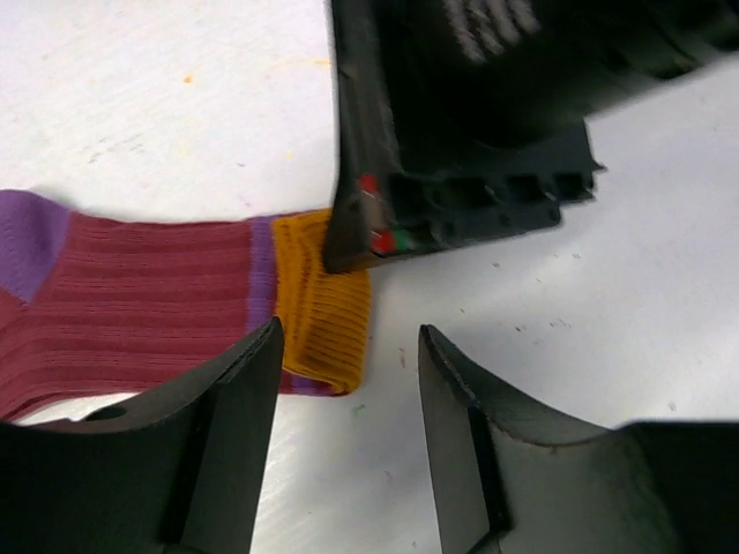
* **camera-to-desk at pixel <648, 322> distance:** 21 cm
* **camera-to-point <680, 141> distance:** 23 cm
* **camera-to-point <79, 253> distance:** 20 cm
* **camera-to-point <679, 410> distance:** 21 cm
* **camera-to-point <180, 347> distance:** 19 cm
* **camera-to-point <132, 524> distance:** 6 cm
